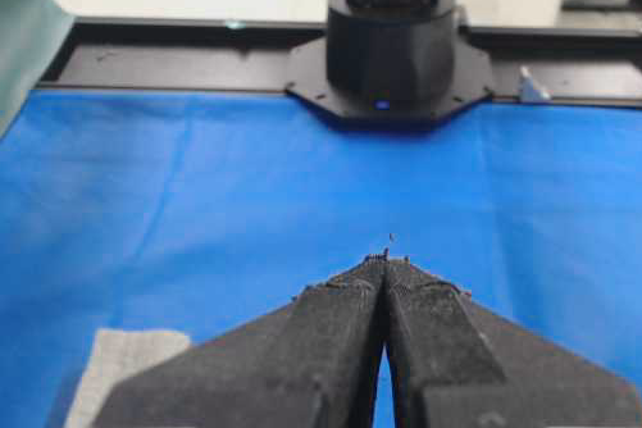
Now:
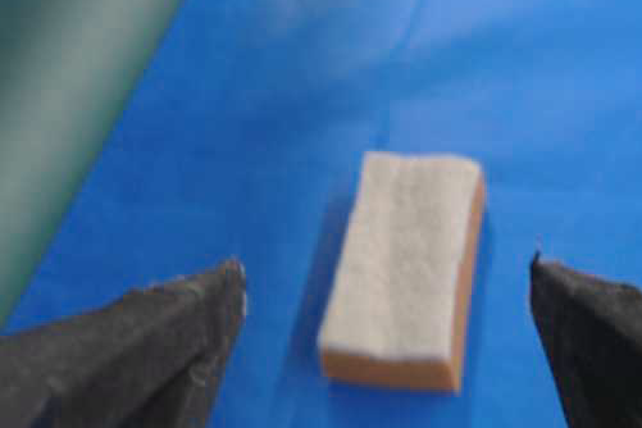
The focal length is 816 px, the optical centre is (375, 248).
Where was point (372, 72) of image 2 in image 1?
[108, 276]
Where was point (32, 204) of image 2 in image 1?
out of view
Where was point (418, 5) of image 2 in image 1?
[149, 229]
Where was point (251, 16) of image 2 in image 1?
[6, 231]
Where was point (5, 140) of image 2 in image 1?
out of view
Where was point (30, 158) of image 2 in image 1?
out of view
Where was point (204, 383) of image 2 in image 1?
on the gripper
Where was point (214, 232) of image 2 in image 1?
out of view
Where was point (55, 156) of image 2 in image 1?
out of view
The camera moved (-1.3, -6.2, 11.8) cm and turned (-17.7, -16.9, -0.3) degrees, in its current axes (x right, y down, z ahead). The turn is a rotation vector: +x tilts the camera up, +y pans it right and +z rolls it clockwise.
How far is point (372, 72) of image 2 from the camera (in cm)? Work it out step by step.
Match in image 1: (108, 276)
Lens distortion: small
Without the rotation = (108, 276) rotated by (17.7, 16.9, 0.3) degrees = (355, 21)
Shift in y = 21 - 72 = -51 px
Pixels from centre = 21 - 248 = -227 px
Depth = (focal length × move down - pixels from centre × move ahead) / shift = (816 × (-6.2) - (-227) × 11.8) / (-51) = (-5059.2 - (-2678.6)) / (-51) = -2380.6 / (-51) = 46.7 cm
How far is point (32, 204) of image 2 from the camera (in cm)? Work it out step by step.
Match in image 1: out of view, so can't triangulate
Depth by eye ≈ 42.5 cm
